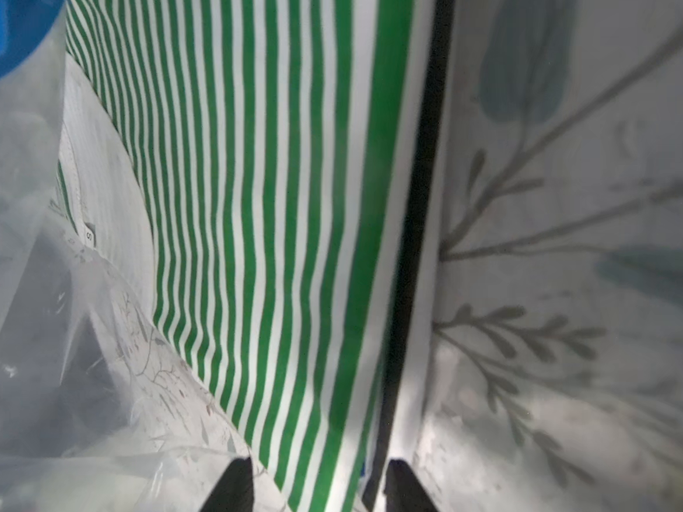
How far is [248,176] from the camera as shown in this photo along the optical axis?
0.109 m

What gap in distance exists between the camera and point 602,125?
0.201 ft

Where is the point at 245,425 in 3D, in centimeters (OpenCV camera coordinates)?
(-3.6, 5.9, 14.4)

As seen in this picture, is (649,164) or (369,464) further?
(369,464)

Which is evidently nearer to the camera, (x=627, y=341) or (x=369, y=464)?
(x=627, y=341)

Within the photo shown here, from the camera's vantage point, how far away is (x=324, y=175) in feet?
0.291

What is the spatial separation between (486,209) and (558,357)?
0.097ft

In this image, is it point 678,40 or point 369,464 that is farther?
point 369,464

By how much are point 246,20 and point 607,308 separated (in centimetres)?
9.4

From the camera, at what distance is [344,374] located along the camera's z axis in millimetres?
102

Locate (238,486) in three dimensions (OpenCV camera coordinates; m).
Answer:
(-0.022, 0.046, 0.083)

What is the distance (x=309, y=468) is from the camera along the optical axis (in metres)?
0.116

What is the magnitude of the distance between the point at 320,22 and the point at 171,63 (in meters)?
0.070

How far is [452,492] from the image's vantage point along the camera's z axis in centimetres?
10.9

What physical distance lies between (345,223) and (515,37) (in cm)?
4.4

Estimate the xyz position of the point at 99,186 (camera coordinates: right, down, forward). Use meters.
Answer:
(-0.143, -0.038, 0.224)

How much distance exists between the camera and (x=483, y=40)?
0.070 m

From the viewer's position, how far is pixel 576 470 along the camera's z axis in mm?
81

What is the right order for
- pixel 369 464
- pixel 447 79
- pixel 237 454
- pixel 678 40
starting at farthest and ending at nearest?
pixel 237 454 → pixel 369 464 → pixel 447 79 → pixel 678 40

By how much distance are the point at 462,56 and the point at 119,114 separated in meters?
0.153

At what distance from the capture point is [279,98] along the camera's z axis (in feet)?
0.302

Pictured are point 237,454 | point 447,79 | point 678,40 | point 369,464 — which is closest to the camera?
point 678,40

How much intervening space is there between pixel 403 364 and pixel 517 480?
35 millimetres
